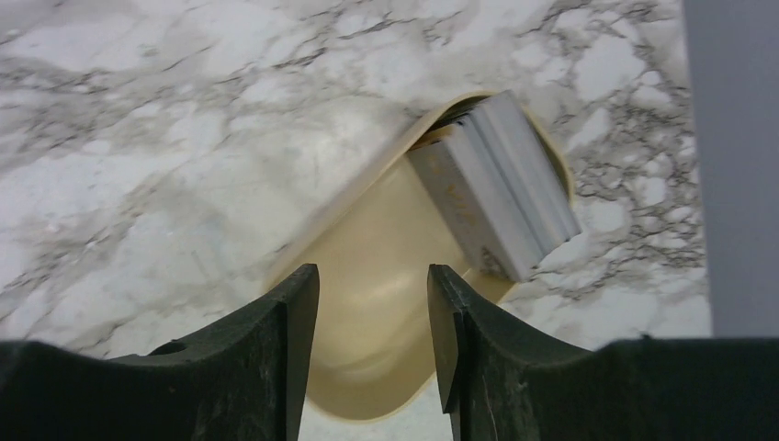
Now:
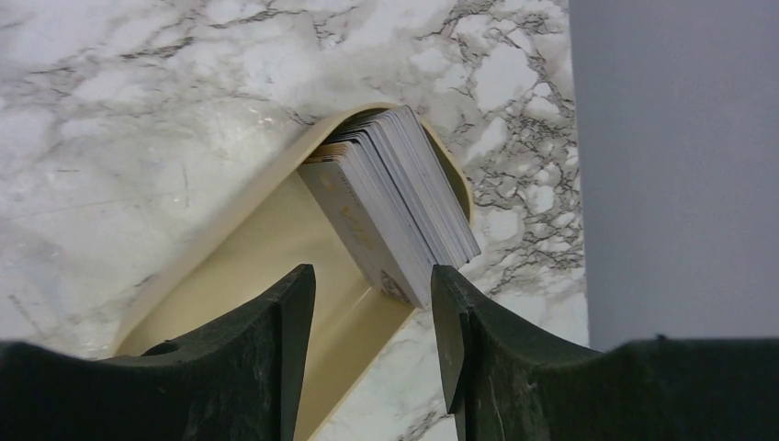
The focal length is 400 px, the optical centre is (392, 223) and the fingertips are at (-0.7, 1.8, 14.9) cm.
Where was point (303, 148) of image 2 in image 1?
[410, 137]
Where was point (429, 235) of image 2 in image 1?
[529, 211]
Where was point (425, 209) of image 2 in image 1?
[526, 186]
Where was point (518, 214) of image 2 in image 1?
[624, 206]
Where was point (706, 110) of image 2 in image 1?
out of view
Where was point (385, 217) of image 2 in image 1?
[487, 192]
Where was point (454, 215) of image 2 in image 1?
[554, 193]
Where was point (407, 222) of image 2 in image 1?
[507, 198]
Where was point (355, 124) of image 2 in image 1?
[459, 111]
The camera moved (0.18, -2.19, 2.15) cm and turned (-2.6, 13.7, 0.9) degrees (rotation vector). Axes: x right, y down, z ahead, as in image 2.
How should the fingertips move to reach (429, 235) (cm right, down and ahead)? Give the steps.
In image 1: (529, 211)
Lens distortion: small
Without the rotation = (529, 211) rotated by (2.6, -13.7, -0.9) degrees = (428, 192)
Parallax in y = 192 − 235 = -43 px
Pixels from centre = 192 − 223 = -31 px
Depth = (focal length × move down − pixels from centre × move ahead) / parallax = (400 × (-2.19) − (-31) × 2.15) / (-43) = (-876 − (-66.65)) / (-43) = -809.35 / (-43) = 18.8 cm
Right of the camera = (x − centre x) × depth / focal length = (429 − 392) × 18.8 / 400 = 1.7 cm
Down from the camera = (y − centre y) × depth / focal length = (235 − 223) × 18.8 / 400 = 0.6 cm
From the fingertips = (right, down, depth) − fingertips = (1.7, 0.6, 18.8) − (-0.7, 1.8, 14.9) = (2.4, -1.2, 3.9) cm
Would closing now pinch that exact spot? no
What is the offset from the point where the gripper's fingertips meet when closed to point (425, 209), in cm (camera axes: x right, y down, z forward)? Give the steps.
In image 1: (526, 186)
Lens distortion: small
Without the rotation = (526, 186) rotated by (2.6, -13.7, -0.9) degrees = (425, 168)
Parallax in y = 168 − 209 = -41 px
Pixels from centre = 168 − 223 = -55 px
Depth = (focal length × move down − pixels from centre × move ahead) / parallax = (400 × (-2.19) − (-55) × 2.15) / (-41) = (-876 − (-118.25)) / (-41) = -757.75 / (-41) = 18.5 cm
Right of the camera = (x − centre x) × depth / focal length = (425 − 392) × 18.5 / 400 = 1.5 cm
Down from the camera = (y − centre y) × depth / focal length = (209 − 223) × 18.5 / 400 = -0.6 cm
From the fingertips = (right, down, depth) − fingertips = (1.5, -0.6, 18.5) − (-0.7, 1.8, 14.9) = (2.2, -2.4, 3.6) cm
Would closing now pinch that exact spot? no
